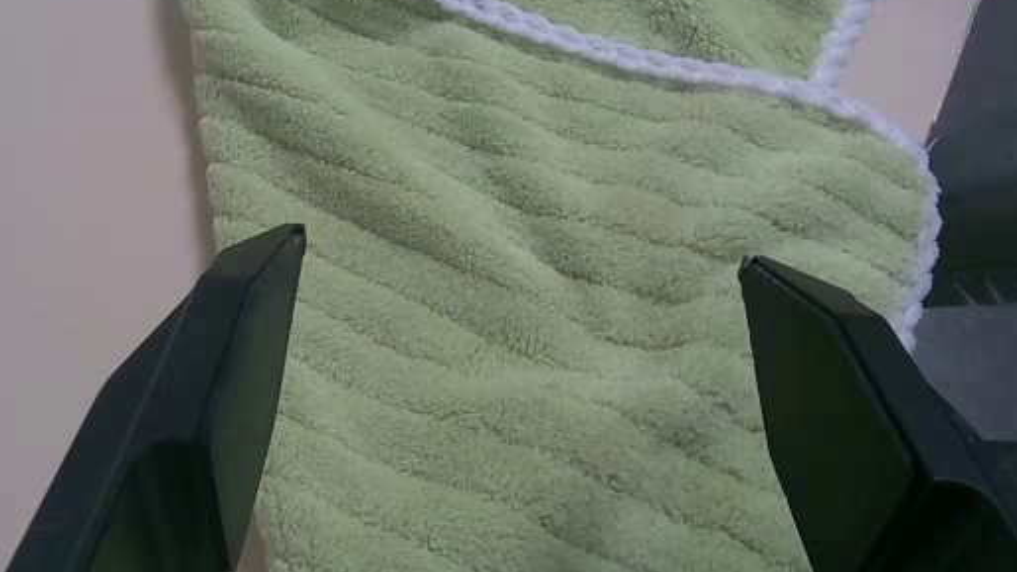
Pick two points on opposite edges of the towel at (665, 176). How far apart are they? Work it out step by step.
True span ≈ 19.4 cm
Opposite edges: (219, 242), (910, 140)
Span in pixels = √((910 − 219)² + (242 − 140)²) = 698 px
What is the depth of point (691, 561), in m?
0.165
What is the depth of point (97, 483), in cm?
7.3
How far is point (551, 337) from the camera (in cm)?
19.1
